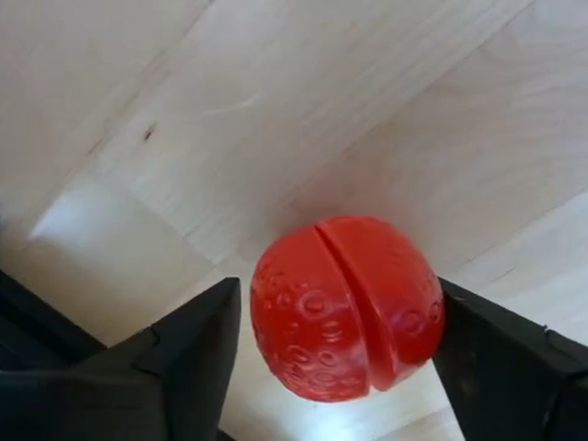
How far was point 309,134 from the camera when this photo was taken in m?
0.103

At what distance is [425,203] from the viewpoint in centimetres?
10.9

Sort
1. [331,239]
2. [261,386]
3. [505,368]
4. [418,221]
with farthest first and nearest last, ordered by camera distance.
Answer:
[261,386]
[418,221]
[331,239]
[505,368]

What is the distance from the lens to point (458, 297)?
0.283 feet

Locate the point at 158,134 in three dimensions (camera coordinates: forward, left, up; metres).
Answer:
(0.107, 0.037, 0.023)

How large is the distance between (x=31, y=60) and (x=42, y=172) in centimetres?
3.1

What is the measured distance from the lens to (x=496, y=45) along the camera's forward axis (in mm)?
90

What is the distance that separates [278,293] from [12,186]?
0.093m

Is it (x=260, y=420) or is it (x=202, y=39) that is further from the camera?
(x=260, y=420)

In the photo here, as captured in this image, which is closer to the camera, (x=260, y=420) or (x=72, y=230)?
(x=72, y=230)

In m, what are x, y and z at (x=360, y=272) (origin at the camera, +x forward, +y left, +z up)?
(0.083, -0.014, -0.011)

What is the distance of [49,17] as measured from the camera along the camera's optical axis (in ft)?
0.313

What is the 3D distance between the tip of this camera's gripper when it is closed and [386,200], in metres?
0.031

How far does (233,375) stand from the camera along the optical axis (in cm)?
14.8

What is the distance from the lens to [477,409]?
0.244ft

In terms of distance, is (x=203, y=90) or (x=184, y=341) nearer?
(x=184, y=341)

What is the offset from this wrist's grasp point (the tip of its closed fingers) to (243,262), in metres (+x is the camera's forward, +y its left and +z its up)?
(0.014, 0.023, 0.007)

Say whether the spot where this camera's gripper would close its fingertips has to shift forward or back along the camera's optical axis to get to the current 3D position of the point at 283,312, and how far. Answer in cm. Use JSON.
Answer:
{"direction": "back", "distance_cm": 2.5}

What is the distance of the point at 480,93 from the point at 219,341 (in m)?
0.084

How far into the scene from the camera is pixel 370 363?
0.274 feet

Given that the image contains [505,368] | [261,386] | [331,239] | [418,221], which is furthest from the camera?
[261,386]

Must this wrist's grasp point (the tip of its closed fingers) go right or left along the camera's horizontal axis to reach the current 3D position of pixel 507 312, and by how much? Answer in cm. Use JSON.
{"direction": "right", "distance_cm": 3.3}

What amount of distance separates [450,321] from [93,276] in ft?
0.365

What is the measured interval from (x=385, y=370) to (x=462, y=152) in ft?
0.189

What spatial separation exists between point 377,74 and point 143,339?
7.7 cm

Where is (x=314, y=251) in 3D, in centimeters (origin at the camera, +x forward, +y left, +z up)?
(8.8, -0.4, -0.7)

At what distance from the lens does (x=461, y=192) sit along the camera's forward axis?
107 mm
